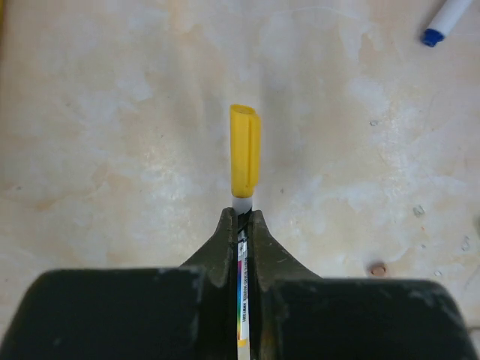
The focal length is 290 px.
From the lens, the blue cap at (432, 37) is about 6 inches away.
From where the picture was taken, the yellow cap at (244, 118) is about 5 inches away.
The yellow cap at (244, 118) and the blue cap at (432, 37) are 4 inches apart.
